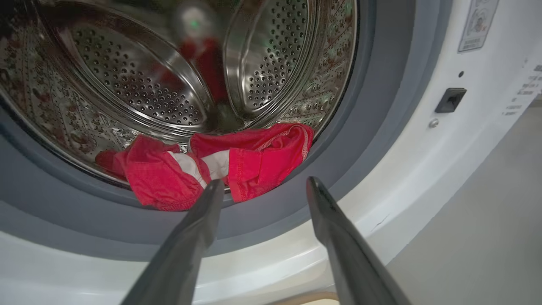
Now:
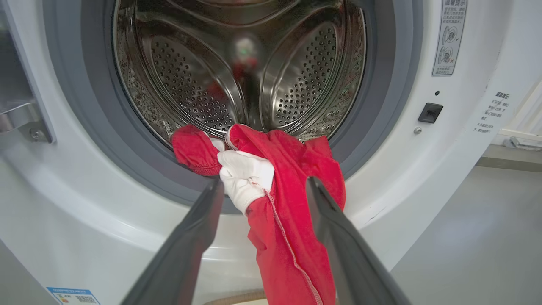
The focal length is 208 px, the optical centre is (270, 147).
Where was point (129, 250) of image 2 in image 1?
out of view
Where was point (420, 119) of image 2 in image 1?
[437, 110]
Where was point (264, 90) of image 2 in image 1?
[229, 70]
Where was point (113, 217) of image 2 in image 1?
[68, 289]
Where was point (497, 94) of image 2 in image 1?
[535, 68]
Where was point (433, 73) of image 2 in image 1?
[460, 49]
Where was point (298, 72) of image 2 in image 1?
[266, 41]
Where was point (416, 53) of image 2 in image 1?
[445, 24]
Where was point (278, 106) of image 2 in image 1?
[249, 87]
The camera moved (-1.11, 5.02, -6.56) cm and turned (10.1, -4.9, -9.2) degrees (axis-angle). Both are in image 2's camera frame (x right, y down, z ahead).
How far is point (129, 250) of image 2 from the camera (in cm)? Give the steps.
Same point in image 1: out of view, so can't triangulate
Estimated depth ~ 25.4 cm
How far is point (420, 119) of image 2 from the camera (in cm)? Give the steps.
Same point in image 1: (437, 110)
Lens distortion: too large to triangulate
Estimated depth ~ 21.7 cm
